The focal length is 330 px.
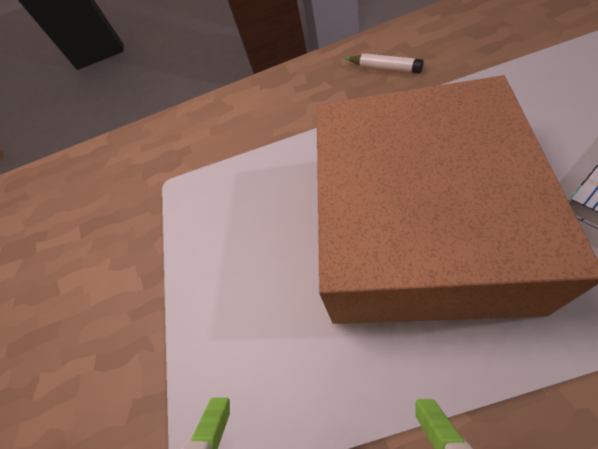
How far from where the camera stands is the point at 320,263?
201mm

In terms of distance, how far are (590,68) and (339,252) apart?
34.6 cm

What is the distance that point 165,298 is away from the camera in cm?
29.2

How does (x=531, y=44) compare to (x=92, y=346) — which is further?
(x=531, y=44)

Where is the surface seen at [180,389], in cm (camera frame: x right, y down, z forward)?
(-9.0, 12.6, 24.8)

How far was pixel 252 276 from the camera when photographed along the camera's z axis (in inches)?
11.25

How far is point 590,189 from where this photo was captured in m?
0.247

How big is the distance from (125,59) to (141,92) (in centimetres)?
51.3

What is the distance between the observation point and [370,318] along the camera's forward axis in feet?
0.772

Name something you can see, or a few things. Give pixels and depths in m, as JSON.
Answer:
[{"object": "marker", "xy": [388, 63], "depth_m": 0.385}, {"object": "box", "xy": [442, 210], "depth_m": 0.203}]

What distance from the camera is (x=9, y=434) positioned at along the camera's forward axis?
0.260 m

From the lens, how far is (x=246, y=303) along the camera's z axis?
274 mm

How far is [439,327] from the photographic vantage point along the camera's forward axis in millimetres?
234

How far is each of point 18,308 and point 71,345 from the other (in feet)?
0.285

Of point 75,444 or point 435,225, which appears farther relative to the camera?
point 75,444

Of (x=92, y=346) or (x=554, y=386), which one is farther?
(x=92, y=346)

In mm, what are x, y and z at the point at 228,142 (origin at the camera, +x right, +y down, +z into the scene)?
(-84, -97, 388)

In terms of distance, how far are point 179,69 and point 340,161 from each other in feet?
7.561
